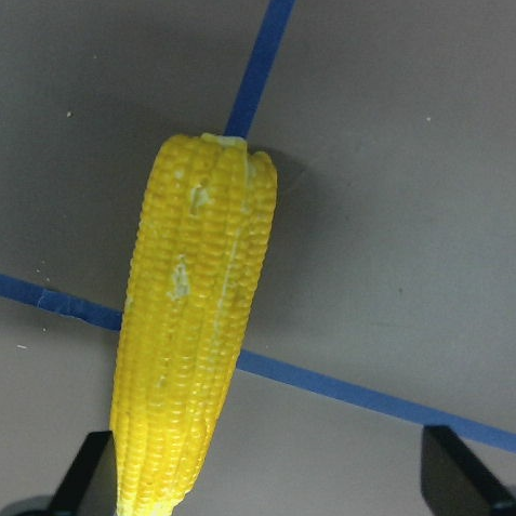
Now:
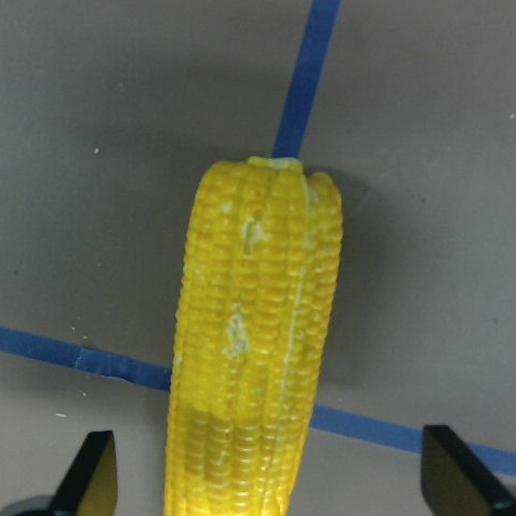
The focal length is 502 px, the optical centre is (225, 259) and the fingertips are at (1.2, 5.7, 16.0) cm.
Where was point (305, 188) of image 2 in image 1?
[246, 164]
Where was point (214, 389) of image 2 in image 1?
[158, 325]
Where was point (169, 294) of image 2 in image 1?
[125, 246]
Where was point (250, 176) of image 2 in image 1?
[201, 150]
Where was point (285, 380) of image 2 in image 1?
[217, 320]
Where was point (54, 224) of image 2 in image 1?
[26, 176]
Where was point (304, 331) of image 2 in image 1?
[236, 282]
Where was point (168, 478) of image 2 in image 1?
[114, 400]
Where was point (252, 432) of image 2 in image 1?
[188, 361]
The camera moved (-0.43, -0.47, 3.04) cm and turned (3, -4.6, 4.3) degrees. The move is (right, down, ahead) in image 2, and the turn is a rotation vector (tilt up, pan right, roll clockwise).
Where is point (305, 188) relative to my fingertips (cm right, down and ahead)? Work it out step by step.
Match in image 1: (246, 164)
Lens distortion: small
With the camera's turn undone = (246, 164) rotated by (-3, 4.6, -4.3) degrees = (280, 188)
Parallax in x = 280 - 305 = -25 px
Pixels from centre = 280 - 225 = 55 px
Depth = (focal length * move right - pixels from centre * move ahead) / parallax = (502 * (-0.43) - 55 * 3.04) / (-25) = (-215.86 - 167.2) / (-25) = -383.06 / (-25) = 15.3 cm
Right of the camera = (x - centre x) * depth / focal length = (305 - 225) * 15.3 / 502 = 2.4 cm
Down from the camera = (y - centre y) * depth / focal length = (188 - 259) * 15.3 / 502 = -2.2 cm
From the fingertips = (right, down, depth) - fingertips = (2.4, -2.2, 15.3) - (1.2, 5.7, 16.0) = (1.2, -7.9, -0.7) cm
Is that point where the fingertips would close? no
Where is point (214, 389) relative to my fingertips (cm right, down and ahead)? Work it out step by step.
Match in image 1: (158, 325)
Lens distortion: small
With the camera's turn undone = (158, 325) rotated by (-3, 4.6, -4.3) degrees = (204, 355)
Parallax in y = 355 - 389 = -34 px
Pixels from centre = 355 - 259 = 96 px
Depth = (focal length * move down - pixels from centre * move ahead) / parallax = (502 * (-0.47) - 96 * 3.04) / (-34) = (-235.94 - 291.84) / (-34) = -527.78 / (-34) = 15.5 cm
Right of the camera = (x - centre x) * depth / focal length = (214 - 225) * 15.5 / 502 = -0.3 cm
Down from the camera = (y - centre y) * depth / focal length = (389 - 259) * 15.5 / 502 = 4.0 cm
From the fingertips = (right, down, depth) - fingertips = (-0.3, 4.0, 15.5) - (1.2, 5.7, 16.0) = (-1.5, -1.7, -0.5) cm
Is that point where the fingertips would close? no
